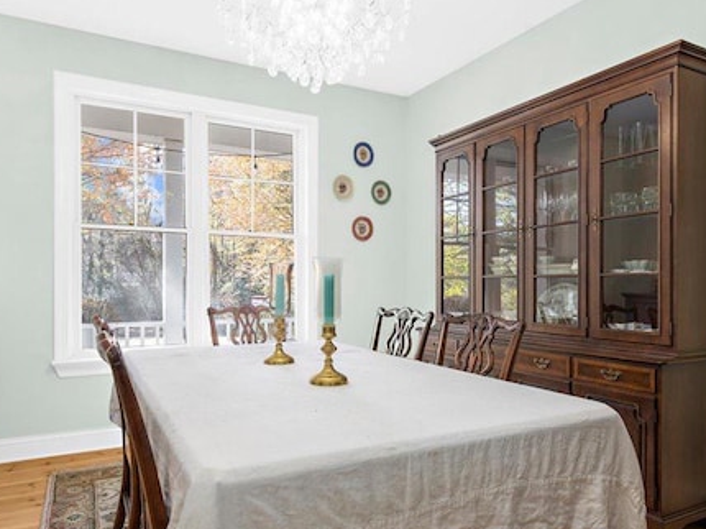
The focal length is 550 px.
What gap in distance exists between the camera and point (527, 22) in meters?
3.52

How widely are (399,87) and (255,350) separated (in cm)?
294

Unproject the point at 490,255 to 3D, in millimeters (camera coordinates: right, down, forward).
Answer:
(840, -52, 3374)

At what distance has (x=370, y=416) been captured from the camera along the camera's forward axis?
1331mm

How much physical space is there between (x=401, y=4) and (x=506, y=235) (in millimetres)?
1468

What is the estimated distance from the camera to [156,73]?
12.4ft

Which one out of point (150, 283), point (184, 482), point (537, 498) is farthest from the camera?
point (150, 283)

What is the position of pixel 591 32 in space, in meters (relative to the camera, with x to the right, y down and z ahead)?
(1.37, -1.33, 3.20)

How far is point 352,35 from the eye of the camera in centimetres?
238

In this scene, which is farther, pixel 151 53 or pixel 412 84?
pixel 412 84

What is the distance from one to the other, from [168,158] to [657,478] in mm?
3475

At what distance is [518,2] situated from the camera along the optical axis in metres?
3.28

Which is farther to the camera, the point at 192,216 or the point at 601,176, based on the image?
the point at 192,216

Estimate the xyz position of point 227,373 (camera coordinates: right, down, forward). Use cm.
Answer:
(-45, 39, 193)

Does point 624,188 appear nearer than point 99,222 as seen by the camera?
Yes

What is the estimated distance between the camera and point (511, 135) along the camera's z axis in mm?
3191

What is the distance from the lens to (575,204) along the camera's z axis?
9.30 feet

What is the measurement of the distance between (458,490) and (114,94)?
11.4ft

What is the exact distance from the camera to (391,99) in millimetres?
4755

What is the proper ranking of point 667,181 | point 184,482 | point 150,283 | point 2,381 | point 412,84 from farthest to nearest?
point 412,84
point 150,283
point 2,381
point 667,181
point 184,482

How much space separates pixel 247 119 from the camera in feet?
13.5

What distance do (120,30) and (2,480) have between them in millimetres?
2802

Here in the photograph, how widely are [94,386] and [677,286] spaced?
11.0 ft
